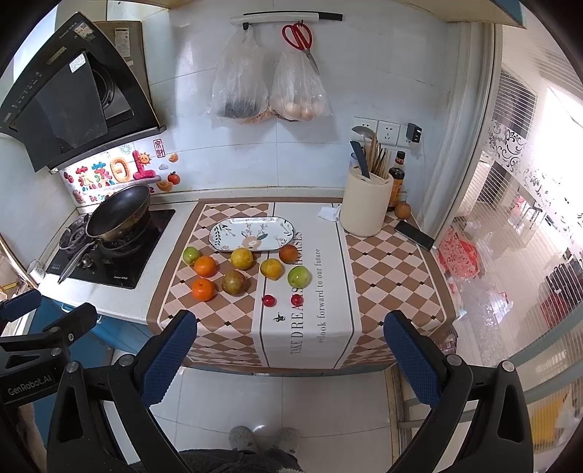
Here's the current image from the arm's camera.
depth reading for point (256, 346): 56.0 centimeters
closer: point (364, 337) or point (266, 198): point (364, 337)
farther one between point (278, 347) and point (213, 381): point (213, 381)
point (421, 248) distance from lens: 69.4 centimeters
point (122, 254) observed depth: 66.9 centimeters
